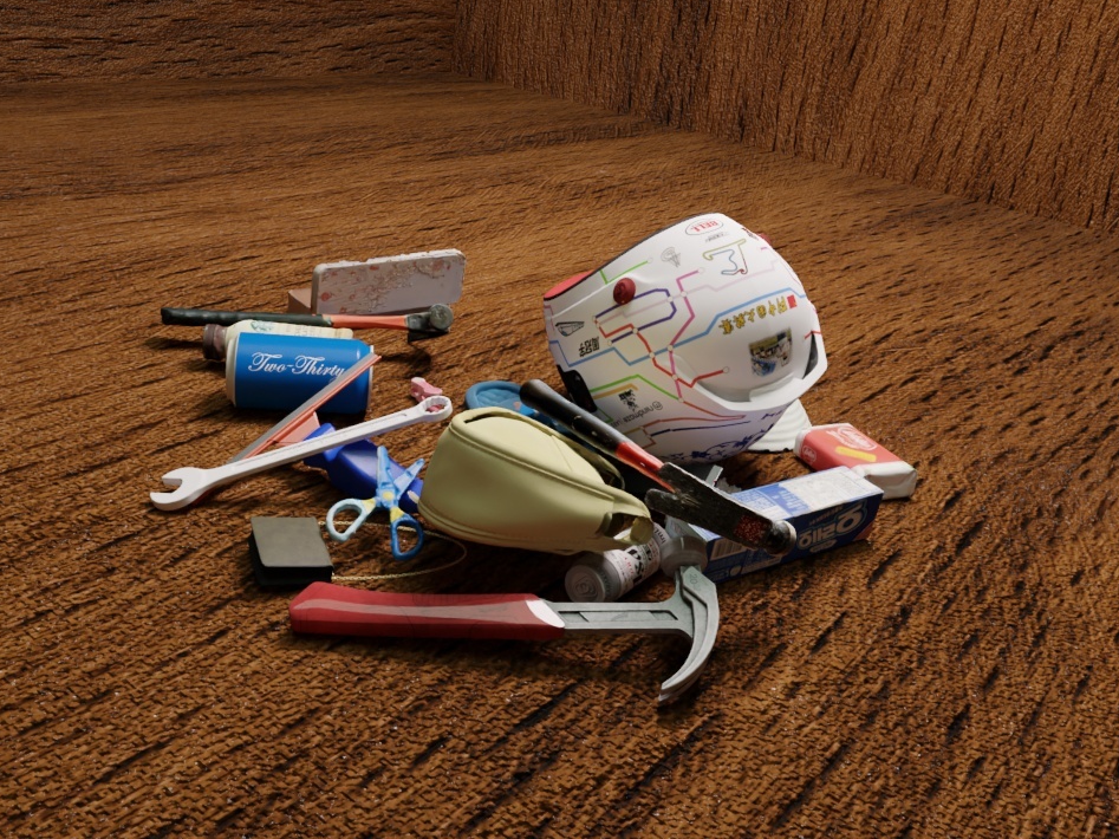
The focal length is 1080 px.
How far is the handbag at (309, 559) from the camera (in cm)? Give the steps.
Edge pixels: (250, 552), (465, 557)
Physical size across the view ~ 17.7 cm
Apparent size = sqrt((465 - 250)**2 + (557 - 552)**2) = 215 px
Distance from the camera = focal length * physical size / apparent size = 1080 * 17.7 / 215 = 88.9 cm
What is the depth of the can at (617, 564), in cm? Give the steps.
Edge pixels: (564, 582), (669, 539)
Physical size across the view ~ 9.5 cm
Apparent size = sqrt((669 - 564)**2 + (582 - 539)**2) = 113 px
Distance from the camera = focal length * physical size / apparent size = 1080 * 9.5 / 113 = 90.8 cm
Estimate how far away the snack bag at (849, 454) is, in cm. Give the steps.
Edge pixels: (798, 434), (915, 483)
Physical size across the view ~ 13.6 cm
Apparent size = sqrt((915 - 798)**2 + (483 - 434)**2) = 127 px
Distance from the camera = focal length * physical size / apparent size = 1080 * 13.6 / 127 = 115.7 cm
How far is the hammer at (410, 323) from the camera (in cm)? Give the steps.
Edge pixels: (162, 323), (453, 319)
Physical size across the view ~ 34.2 cm
Apparent size = sqrt((453 - 162)**2 + (323 - 319)**2) = 291 px
Distance from the camera = focal length * physical size / apparent size = 1080 * 34.2 / 291 = 126.9 cm
